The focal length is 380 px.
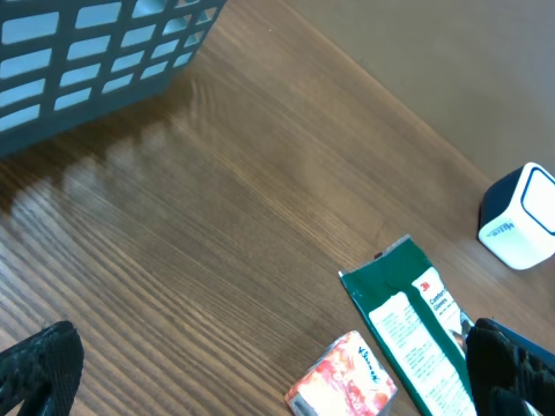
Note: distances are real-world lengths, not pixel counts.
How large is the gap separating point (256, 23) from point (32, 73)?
37.1 cm

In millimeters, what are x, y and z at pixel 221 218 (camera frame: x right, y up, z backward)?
(-47, -9, -316)

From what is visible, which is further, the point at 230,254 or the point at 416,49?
the point at 416,49

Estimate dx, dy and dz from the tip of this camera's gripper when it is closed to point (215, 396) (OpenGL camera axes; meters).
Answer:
(-0.039, -0.088, -0.146)

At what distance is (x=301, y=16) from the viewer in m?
0.600

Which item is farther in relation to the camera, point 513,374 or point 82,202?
point 82,202

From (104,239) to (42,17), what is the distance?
138 mm

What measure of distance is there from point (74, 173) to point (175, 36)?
0.132 m

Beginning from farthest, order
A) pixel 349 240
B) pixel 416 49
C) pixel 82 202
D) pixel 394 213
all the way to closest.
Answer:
pixel 416 49
pixel 394 213
pixel 349 240
pixel 82 202

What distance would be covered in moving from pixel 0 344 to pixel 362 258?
0.972 feet

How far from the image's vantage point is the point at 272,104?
43.7 centimetres

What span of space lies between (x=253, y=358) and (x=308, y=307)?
2.66 inches

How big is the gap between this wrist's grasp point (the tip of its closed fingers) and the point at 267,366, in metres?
0.192

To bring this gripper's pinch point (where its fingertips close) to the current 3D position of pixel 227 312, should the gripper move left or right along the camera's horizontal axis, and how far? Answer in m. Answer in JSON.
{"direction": "left", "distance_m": 0.036}

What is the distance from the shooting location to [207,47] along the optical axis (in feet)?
1.419

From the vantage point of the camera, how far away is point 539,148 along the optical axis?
1.910ft

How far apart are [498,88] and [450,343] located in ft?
1.318

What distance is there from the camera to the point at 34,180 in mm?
255

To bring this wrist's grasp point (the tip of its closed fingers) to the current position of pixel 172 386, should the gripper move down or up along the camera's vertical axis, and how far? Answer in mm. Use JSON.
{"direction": "down", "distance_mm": 77}

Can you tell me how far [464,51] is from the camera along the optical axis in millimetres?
545

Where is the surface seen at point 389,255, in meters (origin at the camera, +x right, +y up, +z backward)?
(0.116, -0.050, -0.391)

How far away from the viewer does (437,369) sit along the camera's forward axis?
33.2cm

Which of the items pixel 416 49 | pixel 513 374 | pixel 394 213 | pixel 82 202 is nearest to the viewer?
pixel 513 374

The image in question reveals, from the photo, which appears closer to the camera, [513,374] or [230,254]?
[513,374]

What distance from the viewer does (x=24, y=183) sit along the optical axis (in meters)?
0.251

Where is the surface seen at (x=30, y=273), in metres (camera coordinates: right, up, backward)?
(-0.150, -0.040, -0.225)

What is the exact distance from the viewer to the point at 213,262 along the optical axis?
0.952ft
